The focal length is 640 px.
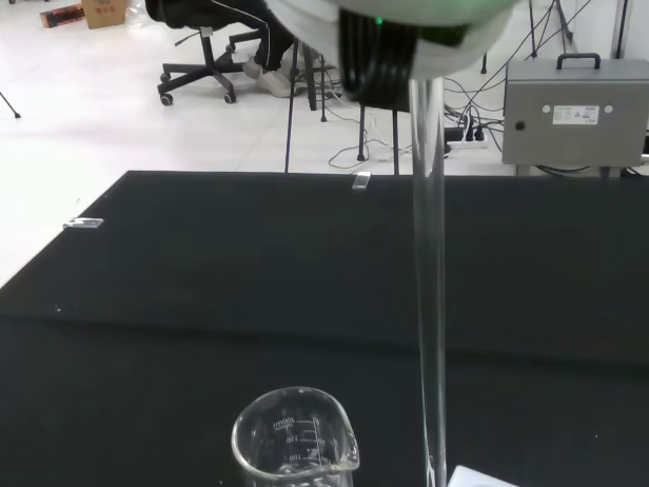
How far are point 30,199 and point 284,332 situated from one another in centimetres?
232.6

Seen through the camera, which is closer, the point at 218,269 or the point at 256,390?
the point at 256,390

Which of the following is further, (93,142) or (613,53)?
(93,142)

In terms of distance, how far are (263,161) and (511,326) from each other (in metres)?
2.23

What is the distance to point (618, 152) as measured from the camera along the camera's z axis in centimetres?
218.3

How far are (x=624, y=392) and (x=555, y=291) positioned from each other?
132 mm

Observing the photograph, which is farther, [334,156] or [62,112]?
[62,112]

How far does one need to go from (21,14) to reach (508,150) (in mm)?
4825

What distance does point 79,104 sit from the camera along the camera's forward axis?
352.1 centimetres

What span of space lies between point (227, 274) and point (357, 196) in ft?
0.69

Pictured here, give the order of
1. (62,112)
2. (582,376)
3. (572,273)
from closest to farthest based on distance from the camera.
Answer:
(582,376) → (572,273) → (62,112)

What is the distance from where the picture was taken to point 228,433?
49.7 centimetres

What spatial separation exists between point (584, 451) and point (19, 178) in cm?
279.1

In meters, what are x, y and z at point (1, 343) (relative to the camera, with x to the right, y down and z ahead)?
(-0.305, 0.094, 0.618)

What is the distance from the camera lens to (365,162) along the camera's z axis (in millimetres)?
2663

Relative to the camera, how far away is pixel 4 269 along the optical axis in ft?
7.10

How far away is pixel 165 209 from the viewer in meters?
0.82

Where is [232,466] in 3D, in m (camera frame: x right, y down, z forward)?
(-0.067, 0.162, 0.471)

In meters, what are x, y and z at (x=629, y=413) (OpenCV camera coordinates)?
(0.226, 0.126, 0.478)

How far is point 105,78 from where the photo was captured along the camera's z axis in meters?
3.88

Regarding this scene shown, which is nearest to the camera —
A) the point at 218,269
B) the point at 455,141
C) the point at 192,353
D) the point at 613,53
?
the point at 192,353

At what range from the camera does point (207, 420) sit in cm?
51.1

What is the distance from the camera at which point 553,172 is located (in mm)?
2367
